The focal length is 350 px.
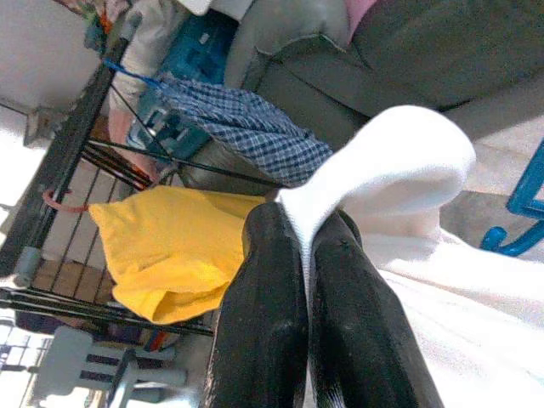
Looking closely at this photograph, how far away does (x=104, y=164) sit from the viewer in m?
1.305

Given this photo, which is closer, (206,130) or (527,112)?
(206,130)

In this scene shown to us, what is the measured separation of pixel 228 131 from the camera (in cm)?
54.3

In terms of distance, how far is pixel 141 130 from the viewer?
46.98 inches

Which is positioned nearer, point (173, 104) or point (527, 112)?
point (173, 104)

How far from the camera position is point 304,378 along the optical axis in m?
0.062

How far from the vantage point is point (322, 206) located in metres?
0.079

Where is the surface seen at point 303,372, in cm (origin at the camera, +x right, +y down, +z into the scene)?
(0.5, 3.0, 6.0)

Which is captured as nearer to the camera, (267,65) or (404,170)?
(404,170)

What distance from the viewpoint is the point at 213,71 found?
0.959 meters

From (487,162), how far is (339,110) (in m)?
0.378

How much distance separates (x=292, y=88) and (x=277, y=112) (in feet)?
0.789

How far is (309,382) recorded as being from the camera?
71mm

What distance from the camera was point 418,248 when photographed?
0.112 meters

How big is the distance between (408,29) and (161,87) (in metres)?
0.455

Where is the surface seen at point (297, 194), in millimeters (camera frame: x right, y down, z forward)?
(6, -2, 83)

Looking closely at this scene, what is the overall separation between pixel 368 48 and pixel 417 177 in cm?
68.1

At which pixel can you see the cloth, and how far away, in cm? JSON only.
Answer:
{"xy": [399, 171], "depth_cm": 8.2}
